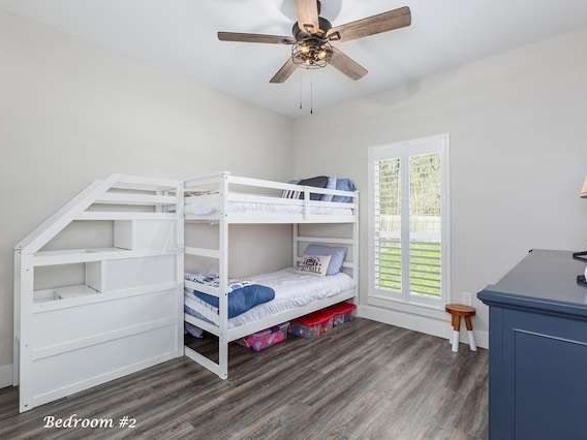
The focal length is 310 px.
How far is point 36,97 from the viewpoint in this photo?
2257mm

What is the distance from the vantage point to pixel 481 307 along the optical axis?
9.19 feet

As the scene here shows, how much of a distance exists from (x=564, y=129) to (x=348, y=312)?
252 centimetres

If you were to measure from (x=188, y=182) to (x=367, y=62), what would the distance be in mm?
1912

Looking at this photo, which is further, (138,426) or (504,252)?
(504,252)

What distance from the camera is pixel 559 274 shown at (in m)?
1.19

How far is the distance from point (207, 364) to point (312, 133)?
298cm

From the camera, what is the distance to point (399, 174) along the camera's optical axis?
331 centimetres

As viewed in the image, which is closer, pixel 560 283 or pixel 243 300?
pixel 560 283

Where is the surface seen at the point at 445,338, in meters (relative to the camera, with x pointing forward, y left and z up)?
(2.98, -1.46, -1.13)

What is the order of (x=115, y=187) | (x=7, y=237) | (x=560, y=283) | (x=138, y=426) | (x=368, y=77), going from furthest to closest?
(x=368, y=77)
(x=115, y=187)
(x=7, y=237)
(x=138, y=426)
(x=560, y=283)

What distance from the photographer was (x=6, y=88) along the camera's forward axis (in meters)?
2.14

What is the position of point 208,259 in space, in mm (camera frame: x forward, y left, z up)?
(3287, 902, -420)

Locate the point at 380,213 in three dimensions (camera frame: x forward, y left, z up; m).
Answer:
(3.46, -0.97, 0.08)

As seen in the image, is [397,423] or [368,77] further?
[368,77]

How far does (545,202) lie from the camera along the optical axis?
2.51 metres

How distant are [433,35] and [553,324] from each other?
2392mm

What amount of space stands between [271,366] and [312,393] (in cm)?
48

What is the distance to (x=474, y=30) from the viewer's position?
2.35 meters

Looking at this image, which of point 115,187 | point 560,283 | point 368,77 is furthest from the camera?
point 368,77

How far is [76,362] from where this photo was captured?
2051 mm

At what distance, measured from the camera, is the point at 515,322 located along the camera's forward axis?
0.82 m

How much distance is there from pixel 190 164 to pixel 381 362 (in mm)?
2540
